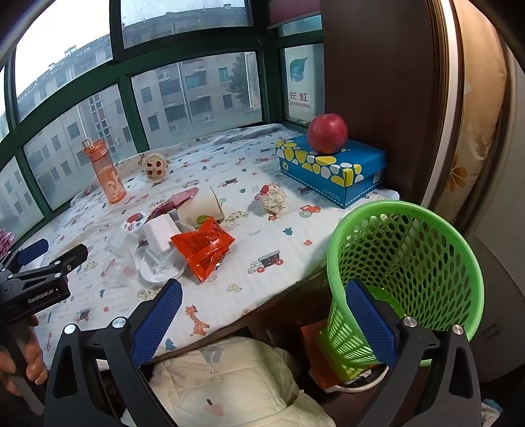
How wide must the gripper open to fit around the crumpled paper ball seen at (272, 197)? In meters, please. 0.055 m
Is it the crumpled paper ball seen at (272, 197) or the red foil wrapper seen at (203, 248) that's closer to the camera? the red foil wrapper
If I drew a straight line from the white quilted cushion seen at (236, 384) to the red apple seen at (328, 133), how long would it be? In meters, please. 0.465 m
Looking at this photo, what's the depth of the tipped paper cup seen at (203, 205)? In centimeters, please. 36.8 cm
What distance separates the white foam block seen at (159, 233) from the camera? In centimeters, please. 30.6 cm
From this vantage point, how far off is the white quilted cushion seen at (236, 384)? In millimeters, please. 235 mm
